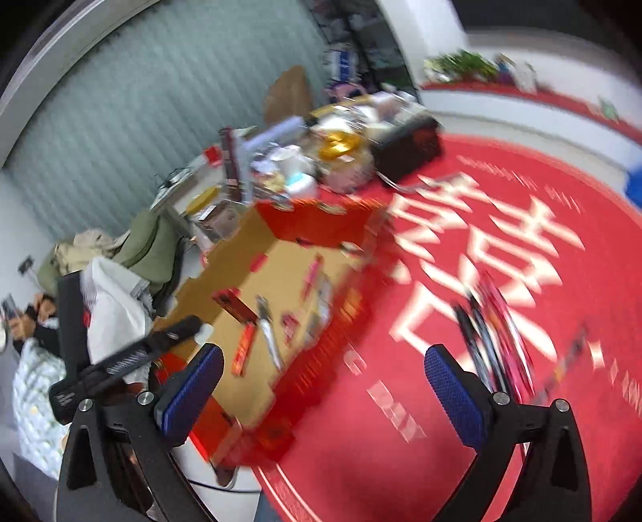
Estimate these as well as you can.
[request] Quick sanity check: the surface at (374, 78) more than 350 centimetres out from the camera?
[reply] no
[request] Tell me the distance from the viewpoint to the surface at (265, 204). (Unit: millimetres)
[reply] 371 millimetres
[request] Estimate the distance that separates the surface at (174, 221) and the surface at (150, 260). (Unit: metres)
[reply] 0.342 metres
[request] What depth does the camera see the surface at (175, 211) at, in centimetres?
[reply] 119.9 centimetres
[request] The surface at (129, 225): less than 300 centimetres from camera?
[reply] yes
